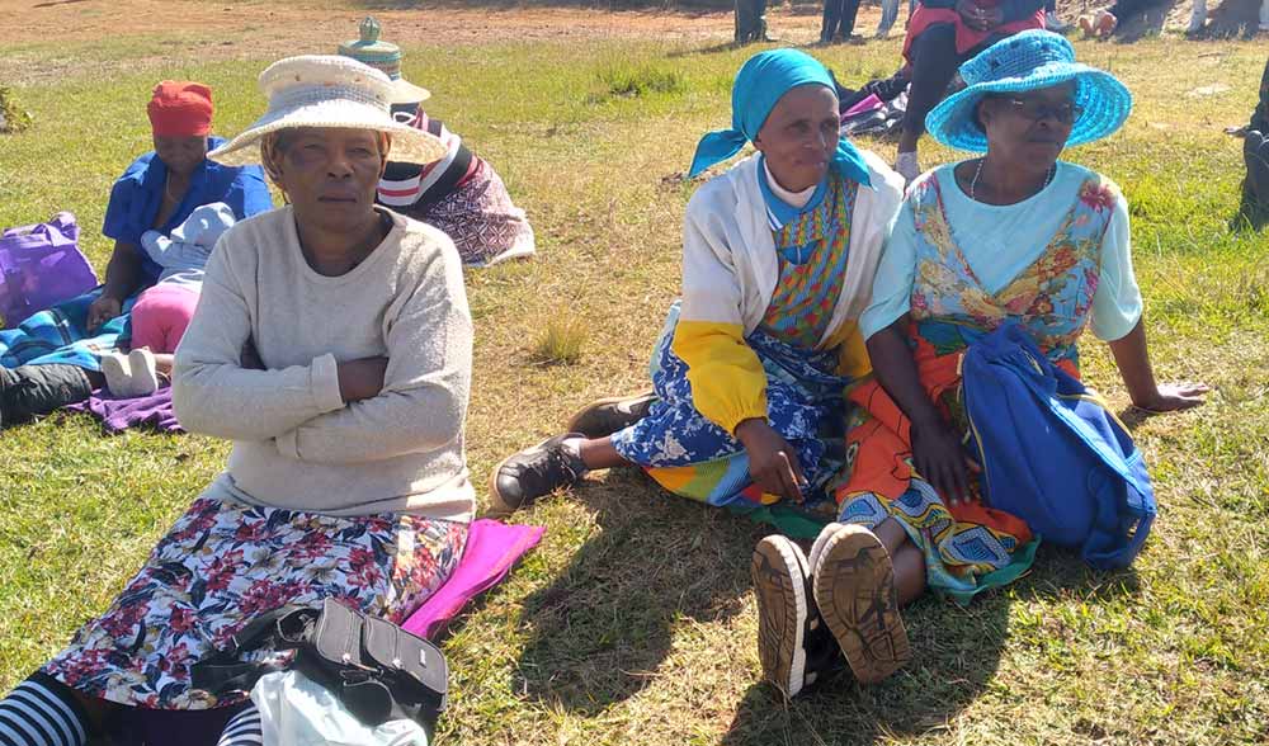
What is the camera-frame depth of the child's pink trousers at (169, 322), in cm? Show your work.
Edge pixels: (165, 282), (165, 354)
Actual span across the view ≈ 30.9 cm
Span in the image = 354 − 282 = 72 px
Focal length ≈ 1050 px
Distance = focal length × actual span / span in the image = 1050 × 30.9 / 72 = 450.6 cm
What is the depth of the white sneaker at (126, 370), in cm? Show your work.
Edge pixels: (101, 371), (158, 371)
Actual span across the view ≈ 23.6 cm
Span in the image = 158 − 101 = 57 px
Distance = focal length × actual span / span in the image = 1050 × 23.6 / 57 = 434.7 cm
